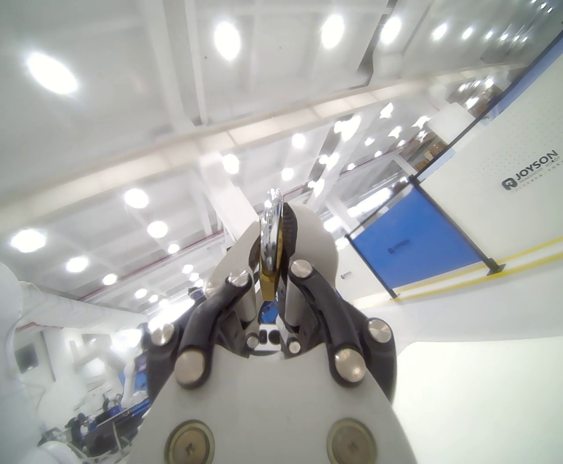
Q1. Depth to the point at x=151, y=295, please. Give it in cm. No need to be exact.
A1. about 638 cm

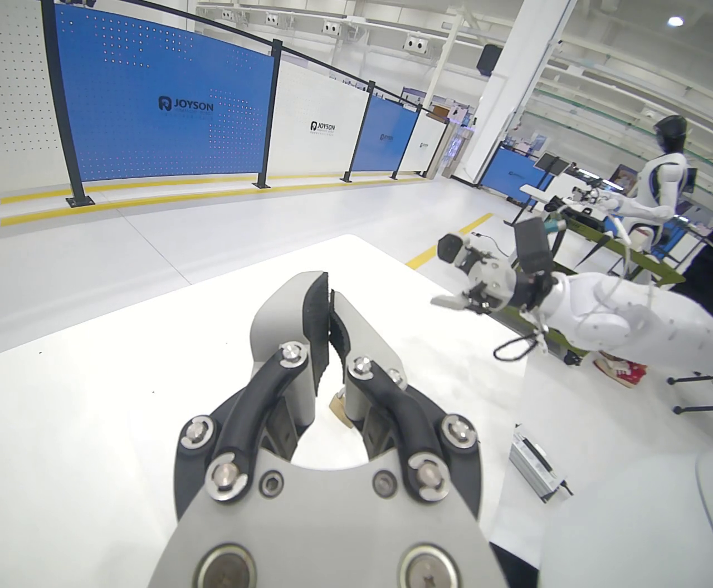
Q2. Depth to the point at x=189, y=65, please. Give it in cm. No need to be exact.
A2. about 161 cm

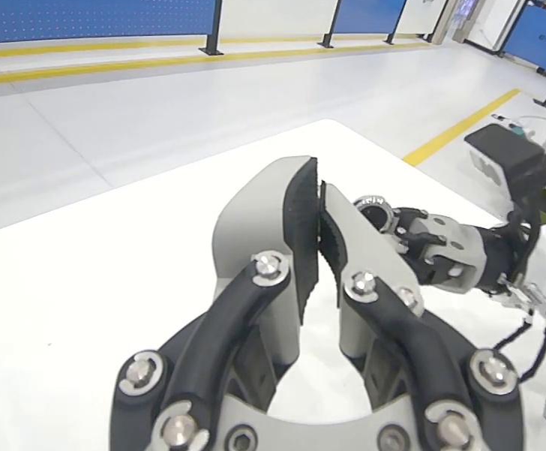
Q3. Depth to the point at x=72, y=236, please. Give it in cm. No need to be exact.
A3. about 46 cm

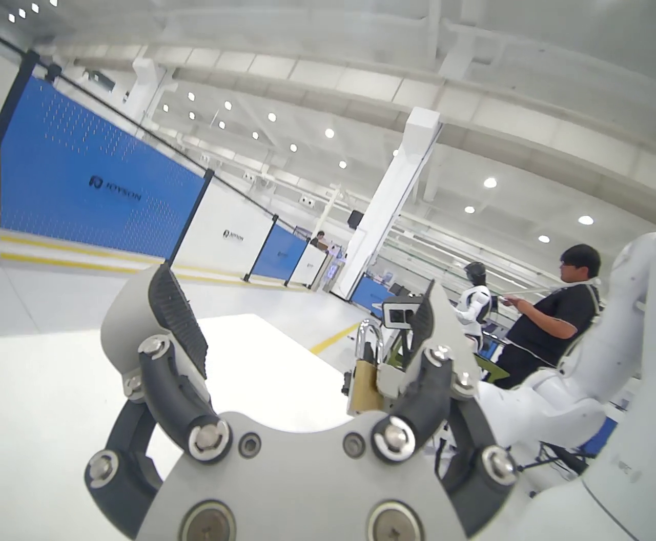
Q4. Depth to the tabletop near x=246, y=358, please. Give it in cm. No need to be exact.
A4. about 59 cm

